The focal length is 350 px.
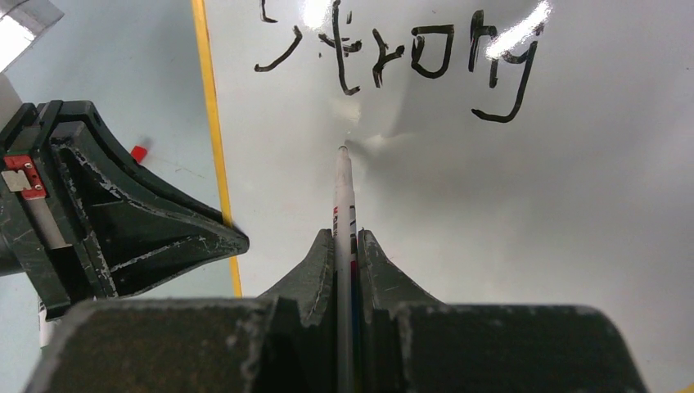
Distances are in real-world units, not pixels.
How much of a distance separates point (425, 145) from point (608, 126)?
0.083 m

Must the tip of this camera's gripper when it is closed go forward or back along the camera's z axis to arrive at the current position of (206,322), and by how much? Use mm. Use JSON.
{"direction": "back", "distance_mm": 116}

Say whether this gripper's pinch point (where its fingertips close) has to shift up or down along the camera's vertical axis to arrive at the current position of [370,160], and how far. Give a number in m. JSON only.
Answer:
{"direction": "up", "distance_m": 0.037}

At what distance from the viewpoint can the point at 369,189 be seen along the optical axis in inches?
7.84

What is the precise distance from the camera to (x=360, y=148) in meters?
0.186

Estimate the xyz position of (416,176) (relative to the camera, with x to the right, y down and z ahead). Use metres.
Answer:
(0.036, -0.012, 0.189)

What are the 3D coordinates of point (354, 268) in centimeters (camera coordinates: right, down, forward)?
(0.1, 2.0, 10.0)

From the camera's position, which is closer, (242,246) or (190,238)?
(190,238)

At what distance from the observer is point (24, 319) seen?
316mm

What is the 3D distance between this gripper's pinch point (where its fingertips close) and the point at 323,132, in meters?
0.063

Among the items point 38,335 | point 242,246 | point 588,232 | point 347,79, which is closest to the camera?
point 347,79

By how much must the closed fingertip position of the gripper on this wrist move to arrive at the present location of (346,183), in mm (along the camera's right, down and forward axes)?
(-1, -23, 7)

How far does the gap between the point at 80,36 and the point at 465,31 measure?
434mm

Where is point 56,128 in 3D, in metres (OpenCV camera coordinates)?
(-0.130, -0.031, 0.154)

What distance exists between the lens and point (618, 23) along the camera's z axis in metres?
0.138

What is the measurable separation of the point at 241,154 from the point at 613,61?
18.3cm

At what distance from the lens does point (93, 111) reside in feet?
0.595

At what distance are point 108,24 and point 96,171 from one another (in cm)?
32.8

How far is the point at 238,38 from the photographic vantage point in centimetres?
16.3

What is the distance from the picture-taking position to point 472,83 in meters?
0.159

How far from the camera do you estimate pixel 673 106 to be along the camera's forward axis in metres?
0.151

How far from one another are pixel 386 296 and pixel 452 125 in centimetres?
11.6

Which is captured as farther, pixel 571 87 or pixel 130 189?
pixel 130 189

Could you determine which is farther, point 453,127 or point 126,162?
point 126,162

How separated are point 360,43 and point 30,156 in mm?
141

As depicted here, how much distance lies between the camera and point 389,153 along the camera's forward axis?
18.5 centimetres

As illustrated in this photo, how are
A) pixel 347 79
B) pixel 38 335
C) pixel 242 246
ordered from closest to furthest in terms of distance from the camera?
pixel 347 79 → pixel 242 246 → pixel 38 335
